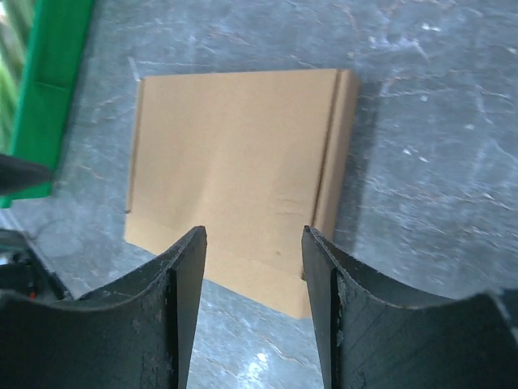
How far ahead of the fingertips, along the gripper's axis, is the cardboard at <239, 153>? 0.088 m
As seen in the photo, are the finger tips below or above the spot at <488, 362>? above
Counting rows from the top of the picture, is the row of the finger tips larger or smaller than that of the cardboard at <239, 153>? larger
